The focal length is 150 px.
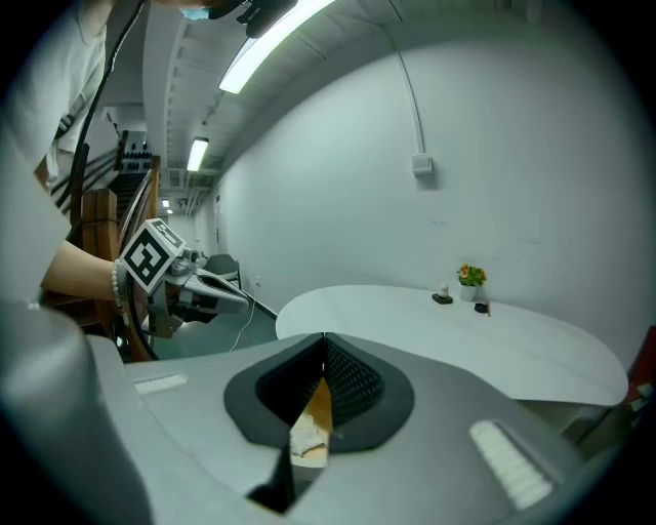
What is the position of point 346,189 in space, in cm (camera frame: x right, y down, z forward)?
(11.1, -38.0, 82.3)

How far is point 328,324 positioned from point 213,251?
406.1 cm

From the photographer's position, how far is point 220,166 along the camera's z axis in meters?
2.560

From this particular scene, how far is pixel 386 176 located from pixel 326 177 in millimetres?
390

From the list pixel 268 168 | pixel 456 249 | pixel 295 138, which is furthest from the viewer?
pixel 268 168

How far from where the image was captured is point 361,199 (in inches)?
30.53

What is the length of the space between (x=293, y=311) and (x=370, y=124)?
967 mm

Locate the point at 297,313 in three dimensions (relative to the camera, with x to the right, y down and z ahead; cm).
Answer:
(-9.7, 18.5, 48.9)

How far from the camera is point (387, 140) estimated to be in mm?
626

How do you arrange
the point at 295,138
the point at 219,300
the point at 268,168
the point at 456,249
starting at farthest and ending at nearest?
the point at 268,168 > the point at 295,138 > the point at 456,249 > the point at 219,300

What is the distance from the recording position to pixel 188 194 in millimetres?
3207

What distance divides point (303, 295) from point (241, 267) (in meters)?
1.888

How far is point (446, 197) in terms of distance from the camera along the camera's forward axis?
51.9 centimetres

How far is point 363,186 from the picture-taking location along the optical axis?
75.6cm

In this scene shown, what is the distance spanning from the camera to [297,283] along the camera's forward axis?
1226 millimetres

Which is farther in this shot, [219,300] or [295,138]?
[295,138]

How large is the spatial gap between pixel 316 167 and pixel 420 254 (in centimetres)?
82.8

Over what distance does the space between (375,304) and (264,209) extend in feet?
4.485

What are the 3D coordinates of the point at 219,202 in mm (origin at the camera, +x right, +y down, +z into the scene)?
(-2108, -1073, 2600)

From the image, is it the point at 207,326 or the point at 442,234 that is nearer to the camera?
the point at 442,234

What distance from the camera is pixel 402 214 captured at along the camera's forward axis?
0.652 m

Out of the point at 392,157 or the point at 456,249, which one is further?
the point at 392,157

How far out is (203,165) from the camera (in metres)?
2.518
